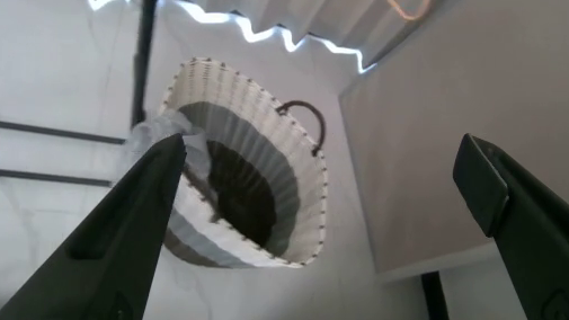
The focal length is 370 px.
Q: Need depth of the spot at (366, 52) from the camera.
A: roughly 1748 millimeters
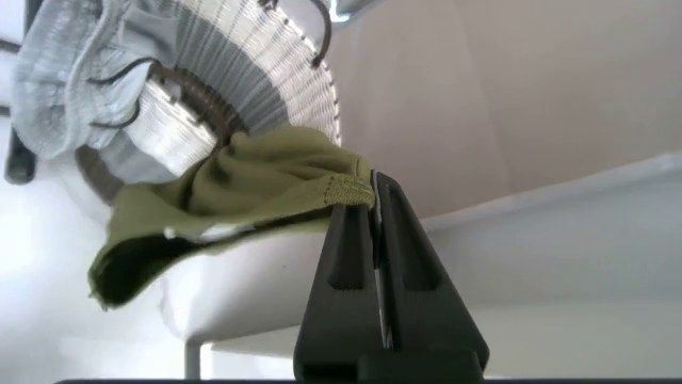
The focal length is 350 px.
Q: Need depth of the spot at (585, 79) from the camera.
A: roughly 804 millimeters
